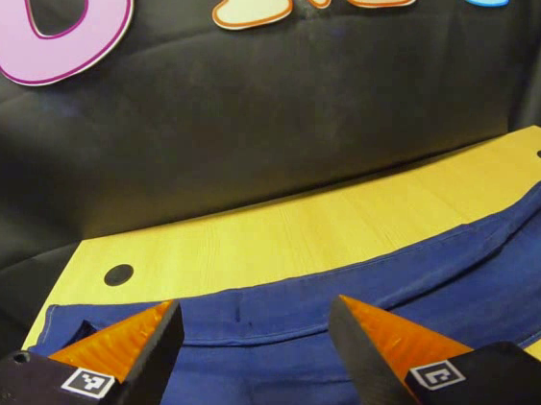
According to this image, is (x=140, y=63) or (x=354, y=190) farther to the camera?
(x=354, y=190)

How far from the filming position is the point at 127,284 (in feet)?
1.41

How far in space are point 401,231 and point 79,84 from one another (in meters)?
0.53

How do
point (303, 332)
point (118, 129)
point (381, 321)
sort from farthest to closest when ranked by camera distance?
point (118, 129) → point (303, 332) → point (381, 321)

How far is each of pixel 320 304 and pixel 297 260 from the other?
0.11 meters

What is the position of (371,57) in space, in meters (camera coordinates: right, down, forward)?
(0.165, -0.258, 0.420)

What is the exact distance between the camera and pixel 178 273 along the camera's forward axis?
0.44 m

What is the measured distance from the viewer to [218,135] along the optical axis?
45.2cm

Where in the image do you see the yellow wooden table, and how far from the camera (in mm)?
(311,228), 470 mm

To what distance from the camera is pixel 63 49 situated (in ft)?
1.02

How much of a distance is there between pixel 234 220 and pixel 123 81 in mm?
317

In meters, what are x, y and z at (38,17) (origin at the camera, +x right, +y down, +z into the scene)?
(-0.330, -0.293, 0.266)

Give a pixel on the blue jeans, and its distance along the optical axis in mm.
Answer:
[407,286], 298 mm

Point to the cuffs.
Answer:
(66,332)

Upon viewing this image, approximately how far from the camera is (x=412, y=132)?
51.3 centimetres

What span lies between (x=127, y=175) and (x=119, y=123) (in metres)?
0.10

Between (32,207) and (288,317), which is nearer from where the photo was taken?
(288,317)

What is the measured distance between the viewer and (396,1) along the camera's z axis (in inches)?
14.59

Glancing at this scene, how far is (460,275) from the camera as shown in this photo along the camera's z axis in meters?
0.29

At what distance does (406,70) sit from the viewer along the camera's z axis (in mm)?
442
